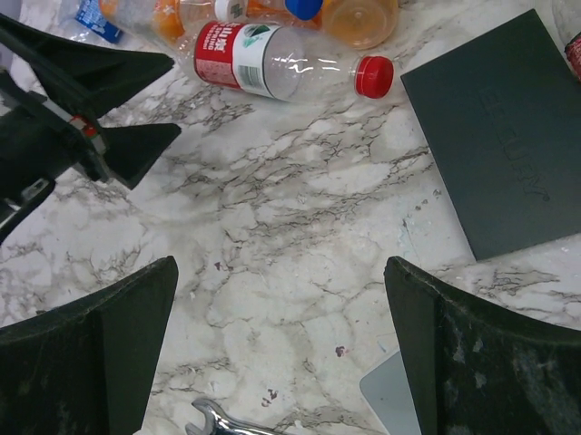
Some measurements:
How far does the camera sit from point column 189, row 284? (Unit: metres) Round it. 0.39
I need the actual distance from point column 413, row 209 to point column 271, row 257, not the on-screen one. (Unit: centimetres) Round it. 14
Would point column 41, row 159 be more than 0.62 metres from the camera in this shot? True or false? false
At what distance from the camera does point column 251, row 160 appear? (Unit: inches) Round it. 15
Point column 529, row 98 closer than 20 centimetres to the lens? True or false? false
